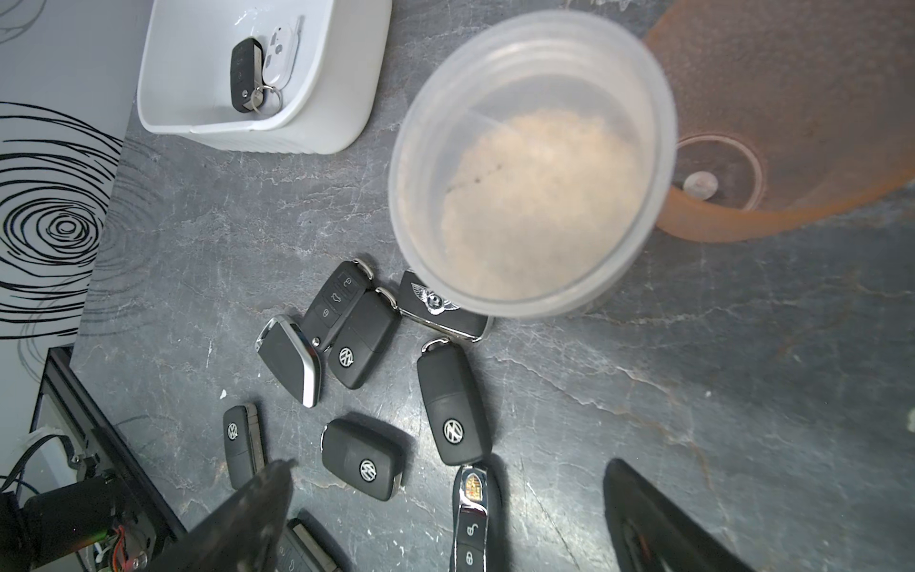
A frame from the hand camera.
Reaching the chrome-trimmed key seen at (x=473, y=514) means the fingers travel 0.5 inches to the right, 3.8 inches down and 1.7 inches forward.
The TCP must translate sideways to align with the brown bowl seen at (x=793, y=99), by 5.1 inches to the right.
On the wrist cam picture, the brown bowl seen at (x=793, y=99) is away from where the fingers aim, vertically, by 3.6 inches up.
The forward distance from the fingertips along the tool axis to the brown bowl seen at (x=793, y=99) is 2.9 inches.
